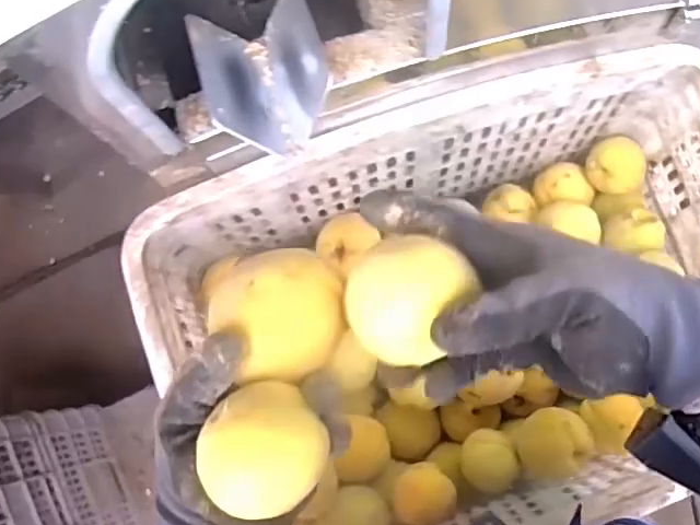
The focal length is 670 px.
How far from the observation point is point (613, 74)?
536 mm

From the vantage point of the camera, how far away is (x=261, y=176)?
0.533 m

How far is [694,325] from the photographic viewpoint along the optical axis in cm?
29.4

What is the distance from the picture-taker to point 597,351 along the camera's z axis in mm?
307

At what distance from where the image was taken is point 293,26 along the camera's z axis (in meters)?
0.454

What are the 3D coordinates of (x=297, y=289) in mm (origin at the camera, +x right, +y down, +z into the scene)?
(-27, 13, 345)

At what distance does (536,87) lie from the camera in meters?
0.530

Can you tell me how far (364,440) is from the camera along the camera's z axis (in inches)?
25.21

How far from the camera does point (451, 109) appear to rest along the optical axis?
1.740ft

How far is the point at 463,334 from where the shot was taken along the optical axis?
29.6cm
